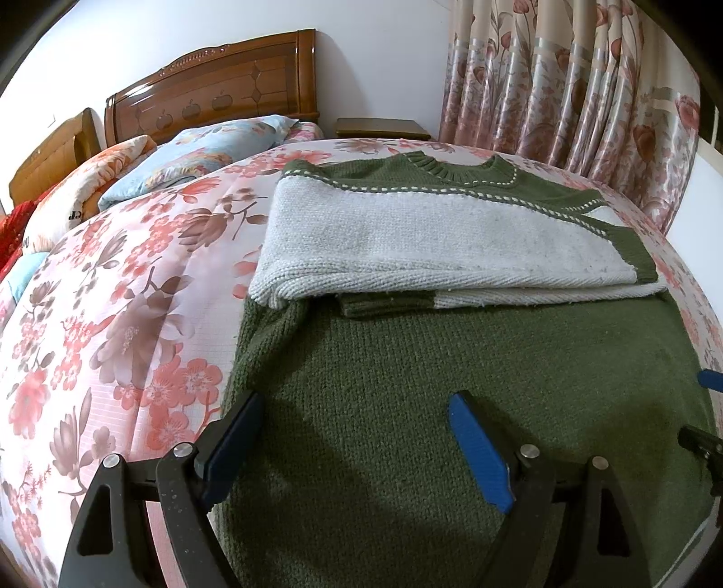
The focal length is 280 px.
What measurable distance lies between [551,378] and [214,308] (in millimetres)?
198

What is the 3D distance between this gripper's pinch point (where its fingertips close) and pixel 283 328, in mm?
45

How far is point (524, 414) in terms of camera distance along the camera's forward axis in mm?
110

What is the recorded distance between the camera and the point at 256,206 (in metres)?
0.229

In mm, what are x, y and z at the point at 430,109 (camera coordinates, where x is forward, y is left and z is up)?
(1266, -442, 1211)

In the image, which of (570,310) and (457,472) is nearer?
(457,472)

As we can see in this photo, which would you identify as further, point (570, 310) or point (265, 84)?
point (265, 84)

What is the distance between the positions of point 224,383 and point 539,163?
57.0 centimetres

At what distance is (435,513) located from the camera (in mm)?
87

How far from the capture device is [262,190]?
250 millimetres

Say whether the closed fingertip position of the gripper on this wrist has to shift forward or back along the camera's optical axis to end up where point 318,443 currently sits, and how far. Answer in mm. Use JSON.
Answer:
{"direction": "back", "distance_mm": 24}

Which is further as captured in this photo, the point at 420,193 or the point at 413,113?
the point at 413,113

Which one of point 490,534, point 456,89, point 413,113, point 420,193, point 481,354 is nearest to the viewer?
point 490,534

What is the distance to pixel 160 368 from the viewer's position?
0.126m

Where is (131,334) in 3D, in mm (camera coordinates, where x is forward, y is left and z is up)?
(137, 145, -13)

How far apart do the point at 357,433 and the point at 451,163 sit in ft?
1.118

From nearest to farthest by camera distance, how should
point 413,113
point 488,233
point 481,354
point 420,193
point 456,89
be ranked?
point 481,354, point 488,233, point 420,193, point 456,89, point 413,113

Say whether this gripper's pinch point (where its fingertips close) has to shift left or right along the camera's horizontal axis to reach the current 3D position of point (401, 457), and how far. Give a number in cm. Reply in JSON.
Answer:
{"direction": "right", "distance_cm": 1.9}

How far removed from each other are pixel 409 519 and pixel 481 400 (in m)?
0.063

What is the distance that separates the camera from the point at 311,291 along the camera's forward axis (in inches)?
5.47

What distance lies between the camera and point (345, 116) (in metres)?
1.328

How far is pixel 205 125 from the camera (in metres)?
1.143

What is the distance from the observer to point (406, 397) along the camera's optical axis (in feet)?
0.390

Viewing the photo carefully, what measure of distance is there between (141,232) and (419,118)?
5.463 feet

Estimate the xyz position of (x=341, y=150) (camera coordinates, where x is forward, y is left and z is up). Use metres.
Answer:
(0.324, 0.019, 0.219)

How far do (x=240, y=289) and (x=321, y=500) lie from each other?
130mm

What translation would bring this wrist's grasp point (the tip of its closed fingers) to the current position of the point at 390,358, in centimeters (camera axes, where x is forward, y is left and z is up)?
(0.0, -1.7, 1.4)
